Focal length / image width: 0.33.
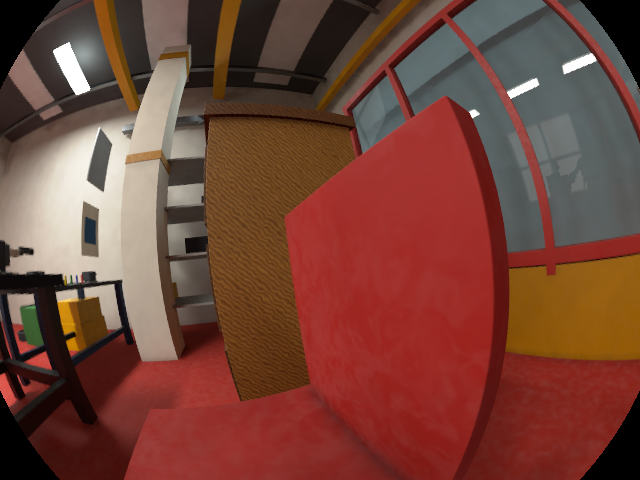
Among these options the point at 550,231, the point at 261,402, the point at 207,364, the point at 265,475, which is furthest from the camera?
the point at 207,364

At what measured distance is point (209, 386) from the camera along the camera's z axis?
107.0 cm

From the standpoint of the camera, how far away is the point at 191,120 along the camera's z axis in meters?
2.733

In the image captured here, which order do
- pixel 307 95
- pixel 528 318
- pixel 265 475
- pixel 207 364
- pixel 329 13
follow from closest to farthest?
1. pixel 265 475
2. pixel 528 318
3. pixel 207 364
4. pixel 329 13
5. pixel 307 95

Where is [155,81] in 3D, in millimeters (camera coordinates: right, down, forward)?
(-1987, -1914, 1505)

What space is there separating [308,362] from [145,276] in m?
1.806

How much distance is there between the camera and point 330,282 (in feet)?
0.948

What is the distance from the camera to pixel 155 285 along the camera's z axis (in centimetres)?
144.9

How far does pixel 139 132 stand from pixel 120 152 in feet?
5.928

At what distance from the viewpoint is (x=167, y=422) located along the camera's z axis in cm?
25.1

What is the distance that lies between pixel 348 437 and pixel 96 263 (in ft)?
13.029

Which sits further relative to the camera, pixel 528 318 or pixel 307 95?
pixel 307 95

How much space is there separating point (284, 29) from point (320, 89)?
161.3 centimetres

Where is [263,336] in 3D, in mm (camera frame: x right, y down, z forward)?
(-215, 367, 735)

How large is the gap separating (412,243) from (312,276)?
21.8cm

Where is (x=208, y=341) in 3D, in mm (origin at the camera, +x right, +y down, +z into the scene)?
(-1231, 1120, 1947)

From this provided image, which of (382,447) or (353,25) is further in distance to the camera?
(353,25)

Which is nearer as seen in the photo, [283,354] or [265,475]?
[265,475]

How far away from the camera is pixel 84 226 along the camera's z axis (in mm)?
1187

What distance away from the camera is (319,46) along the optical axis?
103.12 inches

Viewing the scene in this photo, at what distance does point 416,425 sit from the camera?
141 mm

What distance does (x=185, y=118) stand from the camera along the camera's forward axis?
2.688m

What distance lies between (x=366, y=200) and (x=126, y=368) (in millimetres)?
2257
